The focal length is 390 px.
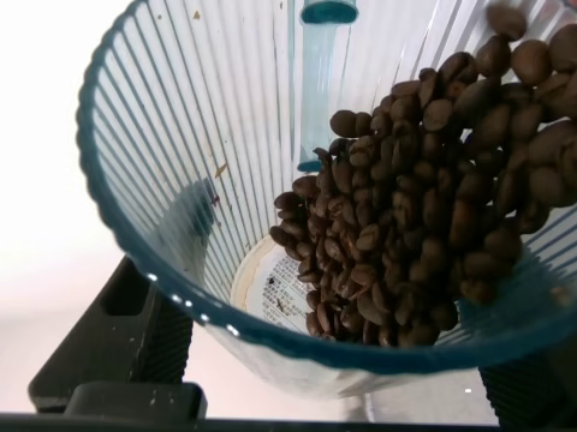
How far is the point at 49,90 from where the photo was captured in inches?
13.29

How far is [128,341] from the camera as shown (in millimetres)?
73

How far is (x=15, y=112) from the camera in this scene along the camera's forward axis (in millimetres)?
348

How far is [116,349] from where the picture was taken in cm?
7.2

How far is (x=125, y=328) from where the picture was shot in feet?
0.25

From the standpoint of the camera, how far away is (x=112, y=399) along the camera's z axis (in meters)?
0.06

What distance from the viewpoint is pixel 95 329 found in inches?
2.94
